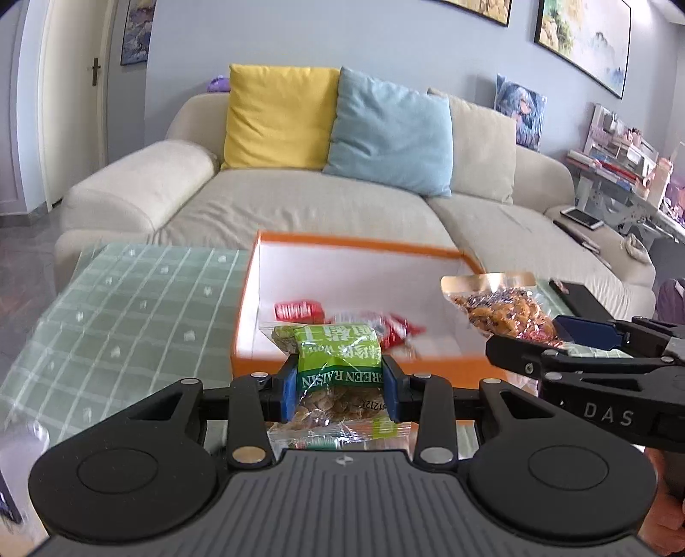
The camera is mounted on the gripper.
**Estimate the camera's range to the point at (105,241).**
56.5 cm.

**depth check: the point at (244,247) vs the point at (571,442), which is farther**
The point at (244,247).

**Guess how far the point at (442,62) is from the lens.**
115.4 cm.

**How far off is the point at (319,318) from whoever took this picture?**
42.3 cm.

